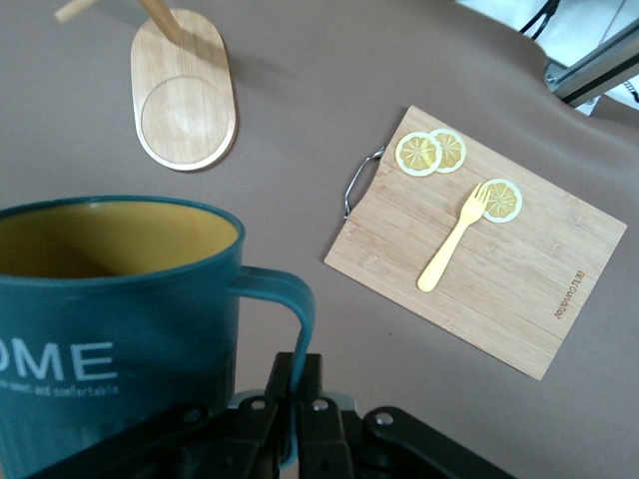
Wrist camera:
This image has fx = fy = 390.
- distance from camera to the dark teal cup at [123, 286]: 87 mm
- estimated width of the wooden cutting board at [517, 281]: 323 mm
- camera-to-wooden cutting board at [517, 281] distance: 508 mm
